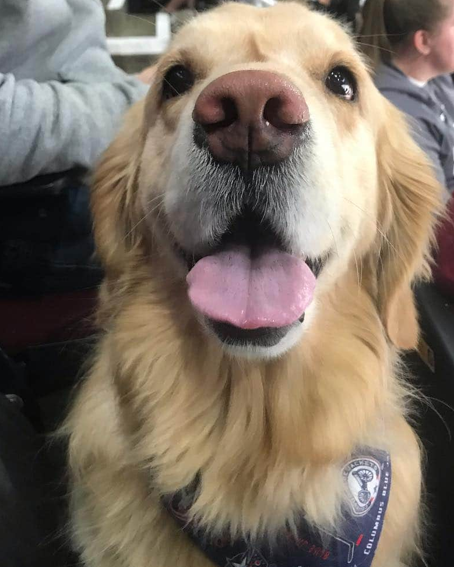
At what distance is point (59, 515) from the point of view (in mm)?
1137

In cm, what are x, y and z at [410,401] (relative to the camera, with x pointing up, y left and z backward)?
(-23, -36, -102)

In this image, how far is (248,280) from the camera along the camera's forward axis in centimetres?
69

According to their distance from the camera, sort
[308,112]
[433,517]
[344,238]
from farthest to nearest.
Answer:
[433,517] > [344,238] > [308,112]

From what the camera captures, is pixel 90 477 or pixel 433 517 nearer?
pixel 90 477

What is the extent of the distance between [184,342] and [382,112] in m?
0.55

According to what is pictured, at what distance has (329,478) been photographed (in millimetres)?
800

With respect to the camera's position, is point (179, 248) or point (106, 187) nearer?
point (179, 248)

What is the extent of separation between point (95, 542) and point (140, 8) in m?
1.91

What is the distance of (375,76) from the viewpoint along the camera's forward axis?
4.47 ft

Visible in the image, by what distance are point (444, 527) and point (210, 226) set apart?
2.82 ft

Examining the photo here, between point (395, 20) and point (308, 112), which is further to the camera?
point (395, 20)

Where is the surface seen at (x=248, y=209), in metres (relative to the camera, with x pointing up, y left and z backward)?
(0.09, -0.03, -0.66)

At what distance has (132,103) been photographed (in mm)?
1106

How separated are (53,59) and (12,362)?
675 mm

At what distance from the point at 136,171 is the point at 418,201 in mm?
510

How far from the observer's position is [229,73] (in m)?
0.56

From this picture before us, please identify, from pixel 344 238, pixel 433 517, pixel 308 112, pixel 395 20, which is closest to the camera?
pixel 308 112

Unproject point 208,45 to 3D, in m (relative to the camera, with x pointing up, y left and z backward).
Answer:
(0.38, 0.03, -0.83)

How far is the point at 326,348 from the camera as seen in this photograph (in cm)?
82

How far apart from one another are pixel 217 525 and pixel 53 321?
72cm

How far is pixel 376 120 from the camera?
927mm

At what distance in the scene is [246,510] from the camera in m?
0.77
